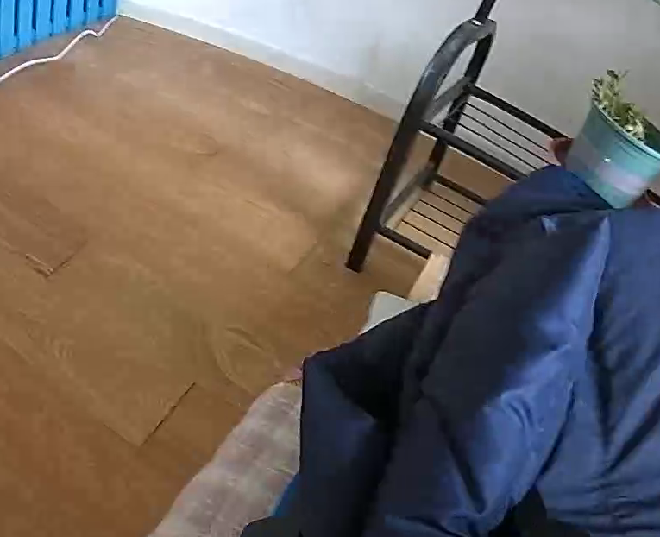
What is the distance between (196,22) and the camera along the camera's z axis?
1.326 m

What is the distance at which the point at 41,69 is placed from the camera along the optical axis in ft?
3.603

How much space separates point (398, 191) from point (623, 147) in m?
0.422

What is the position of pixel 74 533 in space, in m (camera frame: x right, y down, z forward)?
(-0.274, 0.257, 0.454)

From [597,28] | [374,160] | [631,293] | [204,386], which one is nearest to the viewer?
[631,293]

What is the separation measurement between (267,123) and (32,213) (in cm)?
51.8

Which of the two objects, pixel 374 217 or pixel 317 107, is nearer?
pixel 374 217

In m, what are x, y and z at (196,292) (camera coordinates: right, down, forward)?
(-0.186, 0.029, 0.726)

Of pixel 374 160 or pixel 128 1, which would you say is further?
pixel 128 1

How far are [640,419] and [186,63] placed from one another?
1315 millimetres

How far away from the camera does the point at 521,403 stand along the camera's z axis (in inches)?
3.98

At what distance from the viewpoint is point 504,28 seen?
3.093ft

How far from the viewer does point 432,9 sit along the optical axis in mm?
1035

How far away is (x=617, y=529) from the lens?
0.106m

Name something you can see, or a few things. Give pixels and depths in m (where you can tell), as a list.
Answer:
- black clothes rack (424,144)
- navy quilted puffer jacket (648,403): 0.119 m

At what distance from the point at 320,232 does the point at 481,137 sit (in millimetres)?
341

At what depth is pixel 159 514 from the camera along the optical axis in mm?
495

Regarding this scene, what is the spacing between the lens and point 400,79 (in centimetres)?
116.5
